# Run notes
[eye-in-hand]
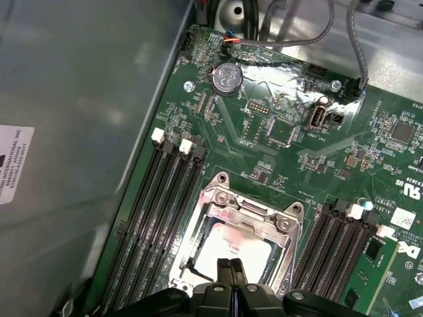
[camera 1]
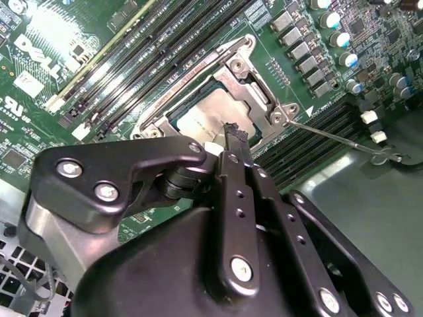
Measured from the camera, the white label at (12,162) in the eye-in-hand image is nine centimetres away.
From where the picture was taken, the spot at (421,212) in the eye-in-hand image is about seventeen centimetres away.
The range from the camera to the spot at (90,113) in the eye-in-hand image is twelve centimetres.
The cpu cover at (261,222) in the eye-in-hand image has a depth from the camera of eighteen centimetres.
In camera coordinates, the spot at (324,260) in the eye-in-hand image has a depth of eighteen centimetres.
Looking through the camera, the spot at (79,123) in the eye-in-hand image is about twelve centimetres away.
